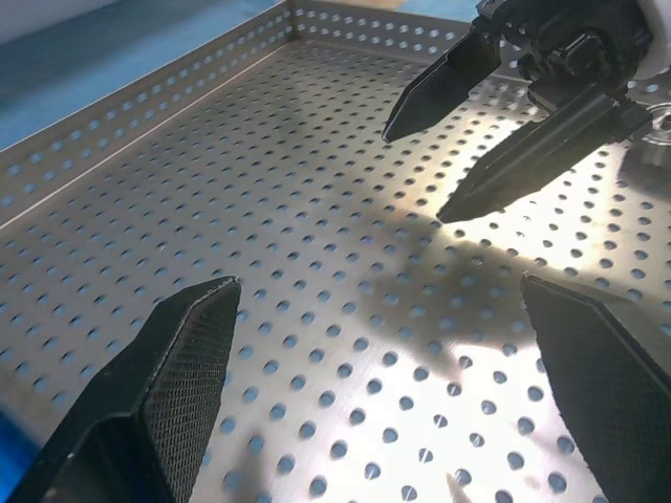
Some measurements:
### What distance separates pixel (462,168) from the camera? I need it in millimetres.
282 millimetres.

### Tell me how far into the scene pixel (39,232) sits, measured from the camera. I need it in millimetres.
270 millimetres.

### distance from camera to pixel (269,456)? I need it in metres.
0.167 metres.

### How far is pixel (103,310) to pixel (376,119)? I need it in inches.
9.3 inches.

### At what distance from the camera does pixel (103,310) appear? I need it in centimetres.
22.3 centimetres.

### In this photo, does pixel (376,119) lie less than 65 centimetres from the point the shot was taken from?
Yep.

